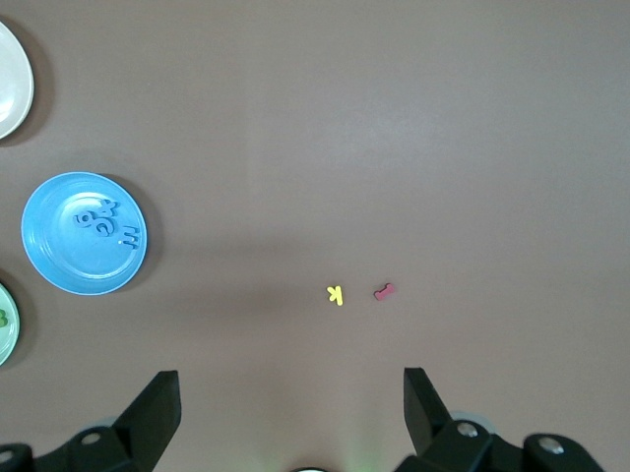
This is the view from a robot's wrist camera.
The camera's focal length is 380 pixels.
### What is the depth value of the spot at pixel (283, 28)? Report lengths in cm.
57.5 centimeters

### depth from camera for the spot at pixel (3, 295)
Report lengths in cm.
62.1 centimeters

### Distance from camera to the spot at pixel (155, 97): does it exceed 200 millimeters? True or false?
True

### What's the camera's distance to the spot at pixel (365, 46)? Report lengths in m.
0.579 meters

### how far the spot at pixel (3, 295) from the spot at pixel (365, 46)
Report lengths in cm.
70.8 centimeters

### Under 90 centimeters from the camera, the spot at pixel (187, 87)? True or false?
True

